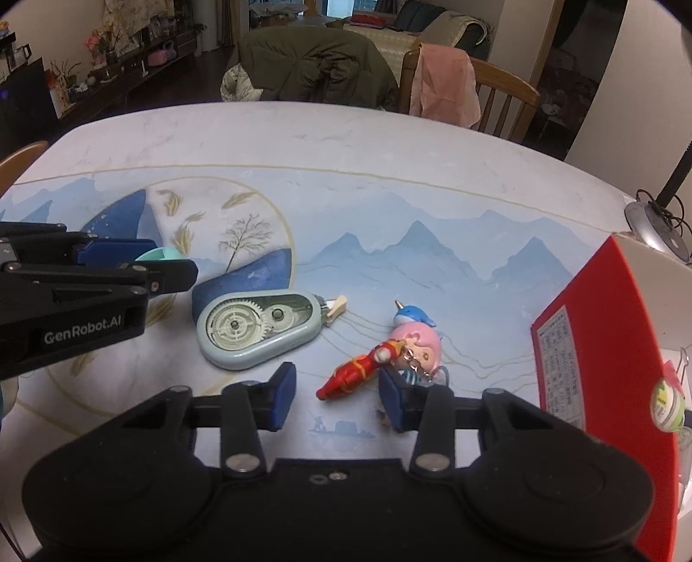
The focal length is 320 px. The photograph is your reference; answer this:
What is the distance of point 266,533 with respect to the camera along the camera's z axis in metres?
0.039

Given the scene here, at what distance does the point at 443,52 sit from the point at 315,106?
0.610 meters

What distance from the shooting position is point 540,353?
0.667 ft

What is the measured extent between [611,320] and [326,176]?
277 mm

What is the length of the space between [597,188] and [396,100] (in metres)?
0.730

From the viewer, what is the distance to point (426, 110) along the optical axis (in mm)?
839

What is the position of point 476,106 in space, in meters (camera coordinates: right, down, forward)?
(0.430, -0.594, 0.820)

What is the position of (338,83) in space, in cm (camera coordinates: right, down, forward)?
(-0.3, -68.6, 88.0)

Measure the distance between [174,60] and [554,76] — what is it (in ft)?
13.908

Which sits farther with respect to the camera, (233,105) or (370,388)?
(233,105)

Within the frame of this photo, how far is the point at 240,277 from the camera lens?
23.2cm

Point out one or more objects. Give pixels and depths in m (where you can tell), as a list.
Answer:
- grey-green correction tape dispenser (255,329): 0.194 m
- red box (605,346): 0.135 m
- pink-haired keychain doll (418,352): 0.167 m
- red figurine (359,372): 0.162 m
- small bottle (668,404)

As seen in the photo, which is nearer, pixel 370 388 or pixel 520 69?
pixel 370 388

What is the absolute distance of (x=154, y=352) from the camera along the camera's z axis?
191 millimetres

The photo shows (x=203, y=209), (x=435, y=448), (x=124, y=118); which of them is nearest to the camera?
(x=435, y=448)

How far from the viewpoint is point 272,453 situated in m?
0.164

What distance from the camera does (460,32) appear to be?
4.092ft

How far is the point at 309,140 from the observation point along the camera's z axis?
351mm
